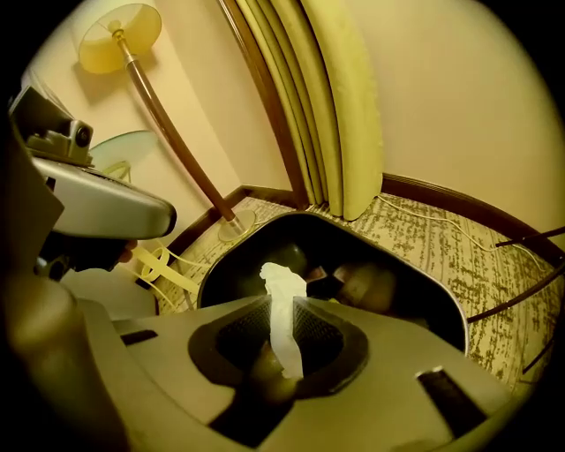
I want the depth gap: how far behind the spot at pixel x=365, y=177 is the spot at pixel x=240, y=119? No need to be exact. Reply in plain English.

The camera's distance to the spot at pixel x=240, y=119 is greater than its distance to the spot at pixel x=365, y=177 by 0.10 m.

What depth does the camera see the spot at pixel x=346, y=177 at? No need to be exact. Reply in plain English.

In camera coordinates, the spot at pixel x=346, y=177 has a depth of 0.41 m.

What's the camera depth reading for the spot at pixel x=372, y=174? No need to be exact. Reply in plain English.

From where the picture was taken, the spot at pixel x=372, y=174 is about 0.45 m away.

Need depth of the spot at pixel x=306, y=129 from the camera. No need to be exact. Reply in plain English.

The depth at the spot at pixel x=306, y=129 is 0.44 m.

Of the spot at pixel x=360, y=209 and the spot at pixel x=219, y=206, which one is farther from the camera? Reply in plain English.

Ranking the spot at pixel x=219, y=206 and the spot at pixel x=360, y=209 by depth, the farther comes out as the spot at pixel x=219, y=206.

